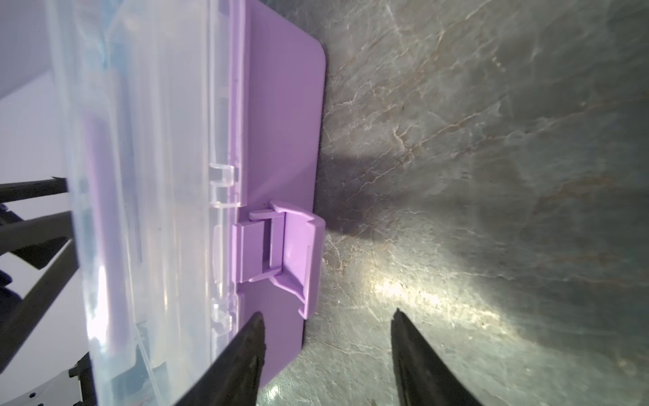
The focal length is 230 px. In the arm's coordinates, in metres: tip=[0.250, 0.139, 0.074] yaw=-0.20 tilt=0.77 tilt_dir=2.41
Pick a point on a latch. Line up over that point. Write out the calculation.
Latch: pixel (280, 253)
Going straight down, the gripper lands at: (391, 276)
Gap right in the picture ~ -0.041 m
Gap up in the picture ~ 0.019 m
Picture right, in the arm's axes = (cos(yaw), sin(yaw)) = (cos(-0.20), sin(-0.20)) = (0.980, -0.199)
Picture up, in the arm's axes = (-sin(yaw), cos(yaw)) = (0.199, 0.980)
Move = gap right * picture right + gap up * picture up = -0.041 * (0.980, -0.199) + 0.019 * (0.199, 0.980) = (-0.036, 0.027) m
Target = tip + move = (0.250, 0.139) + (-0.036, 0.027) = (0.214, 0.166) m
Distance to move = sqrt((-0.036)**2 + 0.027**2) = 0.045 m
Lined up to begin with (within 0.02 m)? 0.045 >= 0.02, so no
